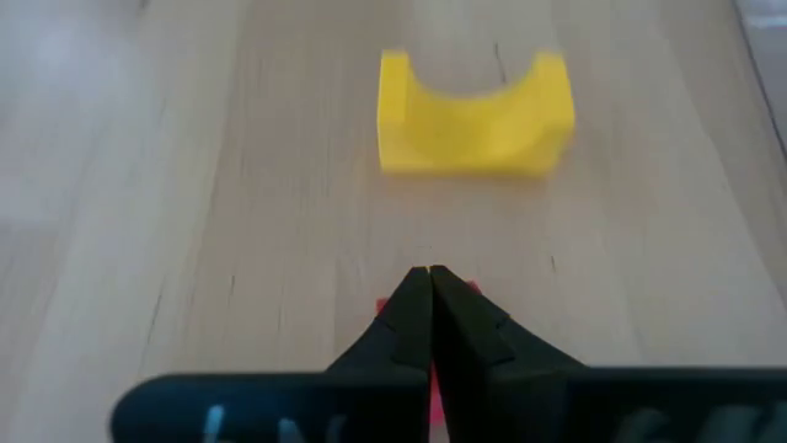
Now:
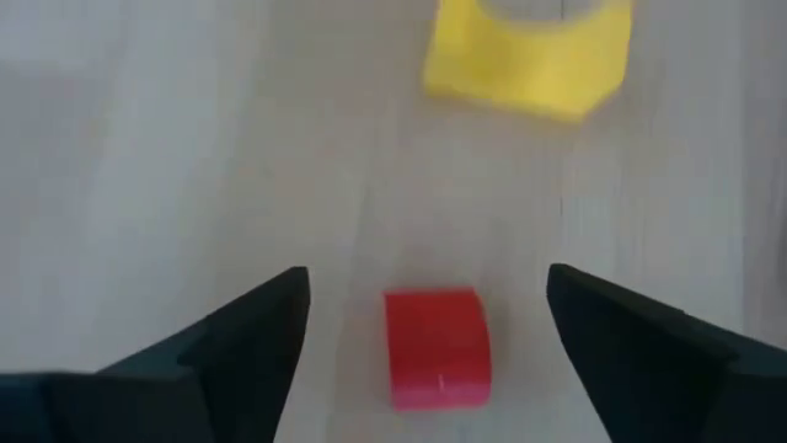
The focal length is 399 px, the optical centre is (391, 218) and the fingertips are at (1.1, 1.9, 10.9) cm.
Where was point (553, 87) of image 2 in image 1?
[508, 145]
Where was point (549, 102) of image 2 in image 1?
[506, 159]
